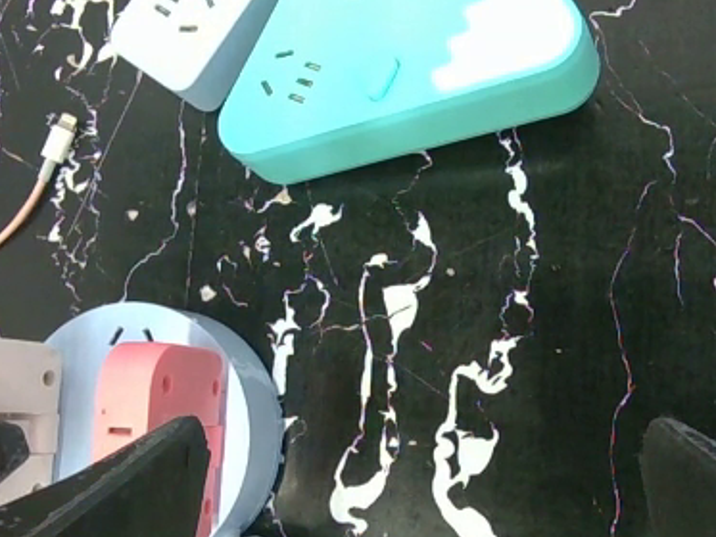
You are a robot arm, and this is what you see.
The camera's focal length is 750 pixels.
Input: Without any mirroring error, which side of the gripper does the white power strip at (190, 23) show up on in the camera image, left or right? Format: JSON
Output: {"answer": "left"}
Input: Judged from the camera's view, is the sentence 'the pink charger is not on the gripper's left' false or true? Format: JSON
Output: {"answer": "false"}
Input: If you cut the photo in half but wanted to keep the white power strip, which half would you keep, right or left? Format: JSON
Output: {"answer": "left"}
